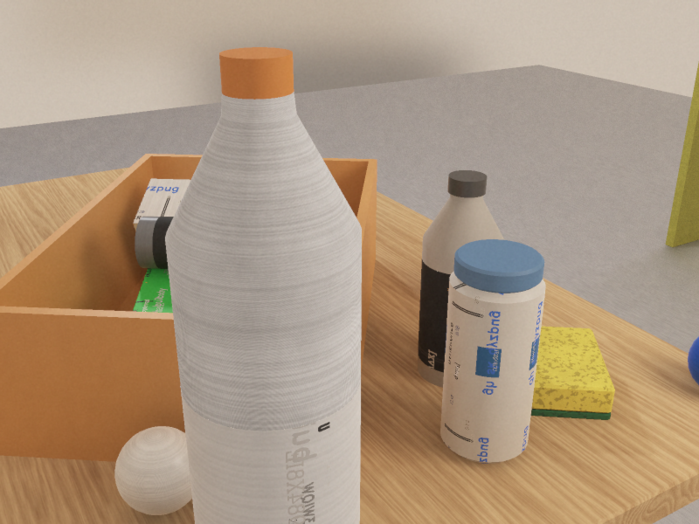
How far back from the lens is the sponge at pixel (571, 375)?
Answer:
61.1 cm
Does the camera see the bottle at pixel (267, 313) at a greater distance than the jar at pixel (491, 348)? Write 1 for yes and 0 for no.
Answer:
0
What is the depth value of the ball at pixel (155, 471)?
Answer:
48.0 cm
